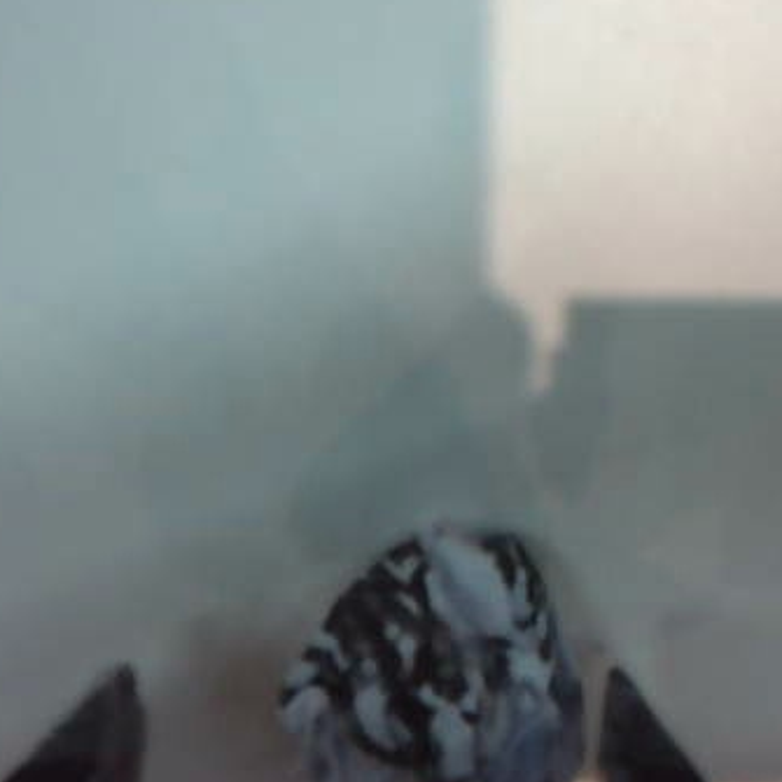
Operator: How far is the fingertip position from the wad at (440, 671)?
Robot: The separation between the fingertips and the wad at (440, 671) measures 0.9 centimetres.
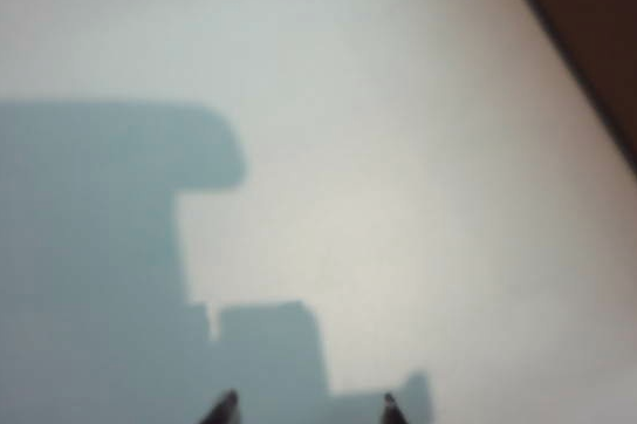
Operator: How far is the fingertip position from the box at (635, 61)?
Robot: The separation between the fingertips and the box at (635, 61) measures 14.3 centimetres.
